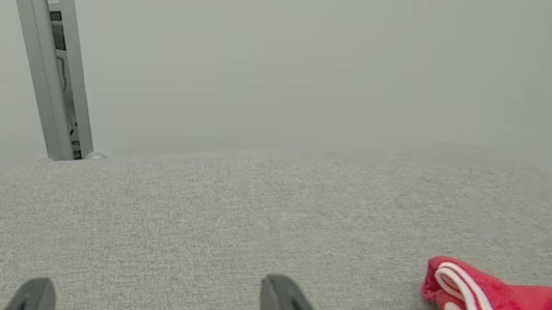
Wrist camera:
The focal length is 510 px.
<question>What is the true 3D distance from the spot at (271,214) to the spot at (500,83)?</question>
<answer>About 56.7 cm</answer>
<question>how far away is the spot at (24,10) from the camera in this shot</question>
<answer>About 60.8 cm</answer>
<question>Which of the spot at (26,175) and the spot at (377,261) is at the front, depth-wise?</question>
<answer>The spot at (377,261)</answer>
